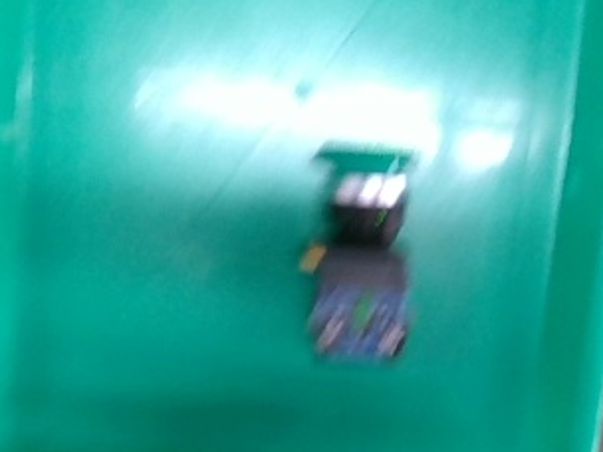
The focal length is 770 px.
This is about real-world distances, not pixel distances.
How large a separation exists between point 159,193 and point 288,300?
65mm

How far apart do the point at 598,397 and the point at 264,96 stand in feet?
0.562

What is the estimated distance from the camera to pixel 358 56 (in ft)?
0.976

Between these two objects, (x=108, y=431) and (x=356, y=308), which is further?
(x=108, y=431)

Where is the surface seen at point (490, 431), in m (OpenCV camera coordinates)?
(0.078, 0.084, 0.308)

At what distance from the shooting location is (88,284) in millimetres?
303

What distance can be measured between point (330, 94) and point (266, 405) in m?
0.126

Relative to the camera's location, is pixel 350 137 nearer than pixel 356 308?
No

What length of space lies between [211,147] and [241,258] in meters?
0.045

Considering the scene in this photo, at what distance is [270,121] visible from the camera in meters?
0.299

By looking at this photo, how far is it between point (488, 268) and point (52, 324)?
17.4cm

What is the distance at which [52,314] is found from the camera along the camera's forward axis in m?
0.303

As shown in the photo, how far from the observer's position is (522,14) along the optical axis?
296 millimetres

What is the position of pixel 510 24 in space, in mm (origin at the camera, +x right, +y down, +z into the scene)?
(80, -77, 296)

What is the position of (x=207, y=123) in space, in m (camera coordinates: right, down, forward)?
(-0.036, -0.039, 0.299)

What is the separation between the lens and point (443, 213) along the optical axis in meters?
0.303

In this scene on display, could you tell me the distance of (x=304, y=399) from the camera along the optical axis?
307 mm

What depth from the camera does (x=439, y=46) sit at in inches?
11.70

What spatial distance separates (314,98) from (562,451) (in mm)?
169

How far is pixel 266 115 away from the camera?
0.299m
